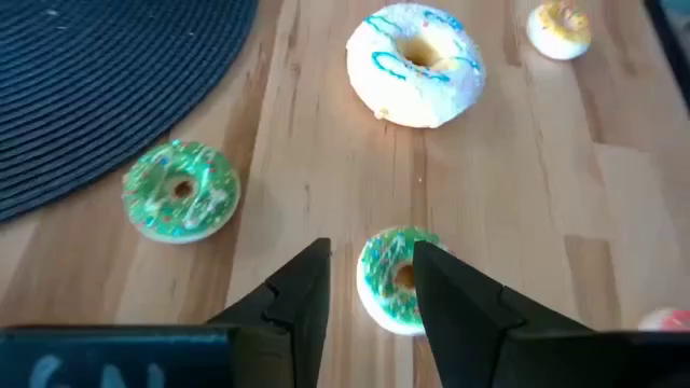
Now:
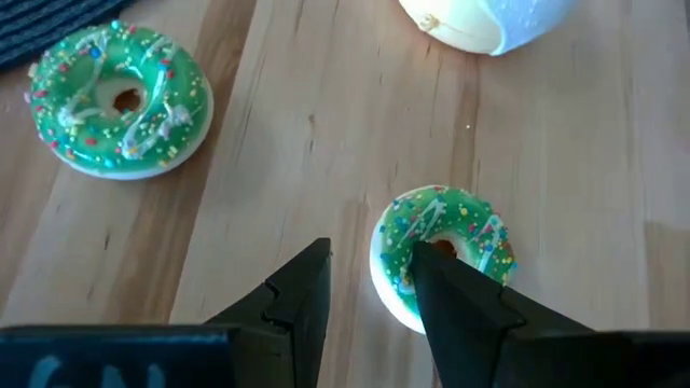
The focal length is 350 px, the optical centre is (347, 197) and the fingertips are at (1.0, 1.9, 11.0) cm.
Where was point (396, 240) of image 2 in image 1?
[372, 267]
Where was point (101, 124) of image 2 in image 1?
[171, 207]
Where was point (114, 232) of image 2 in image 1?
[178, 280]
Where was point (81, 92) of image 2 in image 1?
[156, 188]
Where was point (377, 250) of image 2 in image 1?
[361, 275]
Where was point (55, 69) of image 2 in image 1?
[140, 176]
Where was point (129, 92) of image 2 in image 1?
[183, 184]
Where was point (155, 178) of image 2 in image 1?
[205, 240]
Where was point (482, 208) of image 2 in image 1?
[431, 239]
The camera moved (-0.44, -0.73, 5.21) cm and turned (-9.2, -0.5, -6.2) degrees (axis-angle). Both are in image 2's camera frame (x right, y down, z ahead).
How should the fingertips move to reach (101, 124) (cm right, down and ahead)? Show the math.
Match in image 1: (171, 207)
Lens distortion: small
With the camera's turn undone = (171, 207) rotated by (9.2, 0.5, 6.2) degrees = (176, 132)
Shift in x = 176 - 101 = 75 px
Pixels from centre = 176 - 347 = -171 px
Depth = (focal length × move right - pixels from centre × move ahead) / shift = (350 × (-0.44) - (-171) × 5.21) / 75 = (-154 - (-890.91)) / 75 = 736.91 / 75 = 9.8 cm
Right of the camera = (x - centre x) × depth / focal length = (101 - 347) × 9.8 / 350 = -6.9 cm
Down from the camera = (y - centre y) × depth / focal length = (124 - 197) × 9.8 / 350 = -2.0 cm
Offset = (right, down, depth) - fingertips = (-6.9, -2.0, 9.8) - (1.0, 1.9, 11.0) = (-7.9, -3.9, -1.2) cm
Would the fingertips close on that exact spot? no
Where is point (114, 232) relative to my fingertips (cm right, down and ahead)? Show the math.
Match in image 1: (178, 280)
Lens distortion: small
With the camera's turn undone = (178, 280) rotated by (9.2, 0.5, 6.2) degrees = (180, 204)
Shift in x = 180 - 114 = 66 px
Pixels from centre = 180 - 347 = -167 px
Depth = (focal length × move right - pixels from centre × move ahead) / shift = (350 × (-0.44) - (-167) × 5.21) / 66 = (-154 - (-870.07)) / 66 = 716.07 / 66 = 10.8 cm
Right of the camera = (x - centre x) × depth / focal length = (114 - 347) × 10.8 / 350 = -7.2 cm
Down from the camera = (y - centre y) × depth / focal length = (232 - 197) × 10.8 / 350 = 1.1 cm
Offset = (right, down, depth) - fingertips = (-7.2, 1.1, 10.8) - (1.0, 1.9, 11.0) = (-8.2, -0.8, -0.2) cm
Would the fingertips close on that exact spot? no
